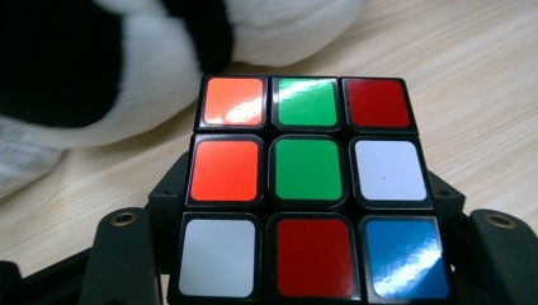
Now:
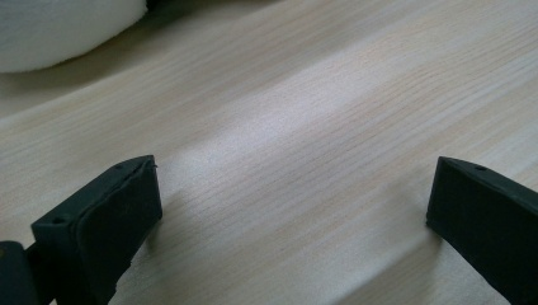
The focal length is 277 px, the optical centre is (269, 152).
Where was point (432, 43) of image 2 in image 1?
[427, 118]
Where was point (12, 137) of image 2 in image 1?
[100, 190]
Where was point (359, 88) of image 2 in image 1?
hidden
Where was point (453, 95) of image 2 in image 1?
[442, 166]
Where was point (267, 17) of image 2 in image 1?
hidden
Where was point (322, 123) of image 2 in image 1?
hidden
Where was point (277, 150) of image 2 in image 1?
hidden
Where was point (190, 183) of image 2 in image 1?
hidden
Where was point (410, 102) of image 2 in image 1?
hidden
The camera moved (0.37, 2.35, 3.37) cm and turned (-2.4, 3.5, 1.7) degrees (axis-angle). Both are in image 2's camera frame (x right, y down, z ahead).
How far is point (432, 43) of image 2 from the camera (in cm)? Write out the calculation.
Match in image 1: (427, 118)
Lens distortion: small
Without the rotation = (427, 118) rotated by (2.4, -3.5, -1.7) degrees = (405, 103)
Shift in y = 103 - 43 = 60 px
Pixels from centre = 103 - 152 = -49 px
Depth = (focal length · move down - pixels from centre · move ahead) / shift = (277 · 2.35 - (-49) · 3.37) / 60 = (650.95 - (-165.13)) / 60 = 816.08 / 60 = 13.6 cm
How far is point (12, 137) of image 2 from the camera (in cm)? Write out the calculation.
Match in image 1: (100, 190)
Lens distortion: small
Without the rotation = (100, 190) rotated by (2.4, -3.5, -1.7) degrees = (78, 185)
Shift in x = 78 - 12 = 66 px
Pixels from centre = 78 - 269 = -191 px
Depth = (focal length · move right - pixels from centre · move ahead) / shift = (277 · 0.37 - (-191) · 3.37) / 66 = (102.49 - (-643.67)) / 66 = 746.16 / 66 = 11.3 cm
